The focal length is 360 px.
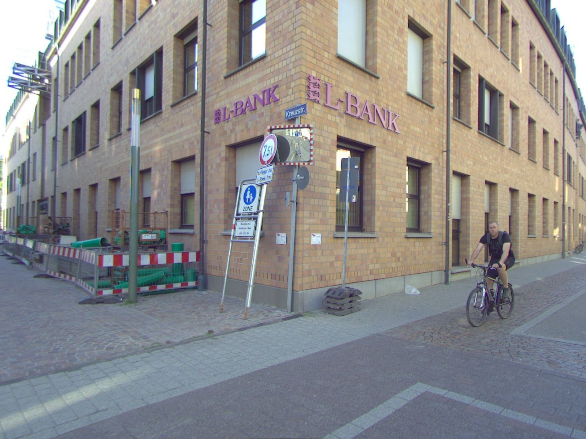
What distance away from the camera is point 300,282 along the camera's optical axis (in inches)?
275

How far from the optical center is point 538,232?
2027 centimetres

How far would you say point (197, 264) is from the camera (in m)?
9.28

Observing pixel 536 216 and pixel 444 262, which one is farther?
pixel 536 216

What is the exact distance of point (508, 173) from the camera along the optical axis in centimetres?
1627

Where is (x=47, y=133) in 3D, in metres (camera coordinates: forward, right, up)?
(24.99, -17.16, 5.76)

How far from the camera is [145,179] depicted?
43.0 ft

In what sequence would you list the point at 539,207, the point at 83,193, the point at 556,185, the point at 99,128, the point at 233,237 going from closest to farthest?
the point at 233,237 → the point at 99,128 → the point at 83,193 → the point at 539,207 → the point at 556,185

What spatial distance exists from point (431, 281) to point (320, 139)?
6268 mm

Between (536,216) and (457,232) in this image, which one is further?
(536,216)

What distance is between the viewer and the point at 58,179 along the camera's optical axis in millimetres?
21932

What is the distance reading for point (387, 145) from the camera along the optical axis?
368 inches

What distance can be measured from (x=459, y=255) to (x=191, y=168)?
976 cm

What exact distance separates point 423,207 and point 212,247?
20.9 feet

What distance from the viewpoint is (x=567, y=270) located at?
49.7 feet

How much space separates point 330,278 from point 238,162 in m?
3.60

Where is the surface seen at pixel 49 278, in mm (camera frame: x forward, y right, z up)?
(10501, -7164, -1676)

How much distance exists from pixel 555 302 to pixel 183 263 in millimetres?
8713

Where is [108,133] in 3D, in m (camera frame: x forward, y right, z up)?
(15.43, -7.93, 3.56)

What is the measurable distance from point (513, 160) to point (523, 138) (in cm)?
201

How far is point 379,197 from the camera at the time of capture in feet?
29.4

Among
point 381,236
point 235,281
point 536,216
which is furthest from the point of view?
point 536,216
